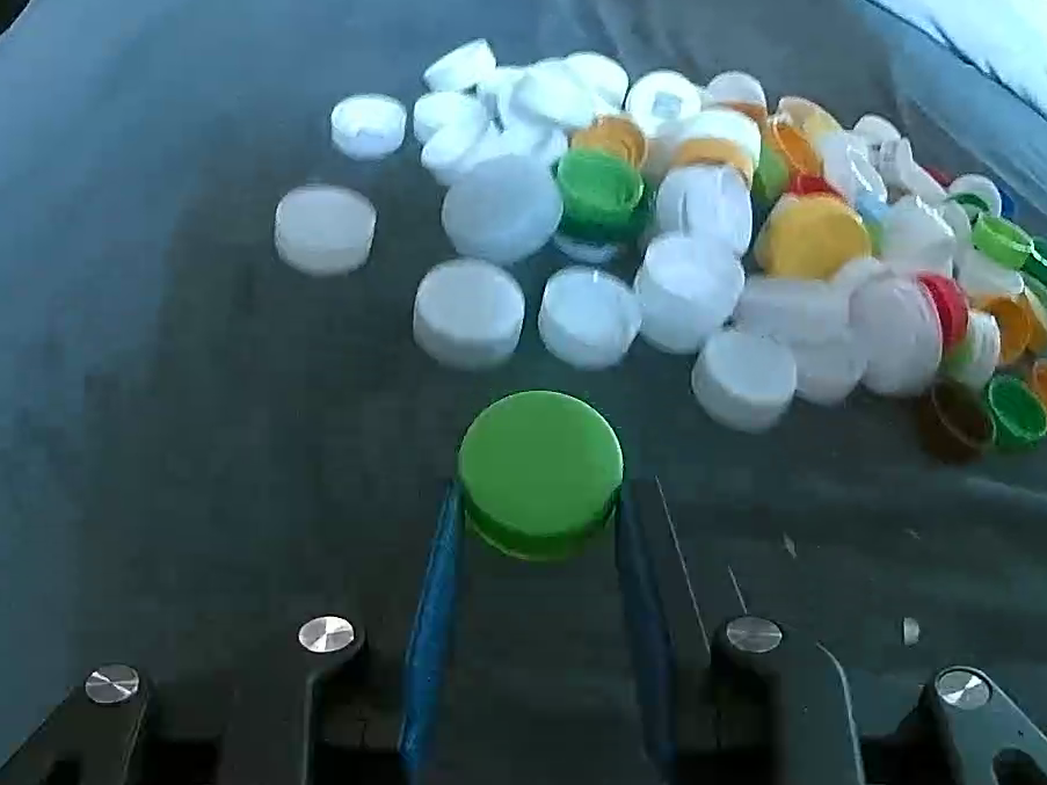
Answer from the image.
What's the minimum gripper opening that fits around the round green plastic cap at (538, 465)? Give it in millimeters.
28 millimeters
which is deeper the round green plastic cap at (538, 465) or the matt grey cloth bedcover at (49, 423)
the matt grey cloth bedcover
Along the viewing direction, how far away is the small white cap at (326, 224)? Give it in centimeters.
21.8 centimeters
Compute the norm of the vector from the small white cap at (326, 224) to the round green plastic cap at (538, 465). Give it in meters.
0.131 meters
